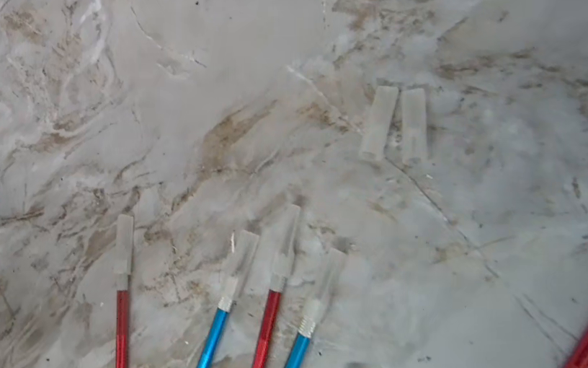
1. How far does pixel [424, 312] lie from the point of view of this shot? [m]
0.27
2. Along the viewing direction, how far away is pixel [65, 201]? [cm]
36
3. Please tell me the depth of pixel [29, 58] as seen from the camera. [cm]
42
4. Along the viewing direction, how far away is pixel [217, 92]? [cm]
34
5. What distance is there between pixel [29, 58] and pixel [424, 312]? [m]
0.39
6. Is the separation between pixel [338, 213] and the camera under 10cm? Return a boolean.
false
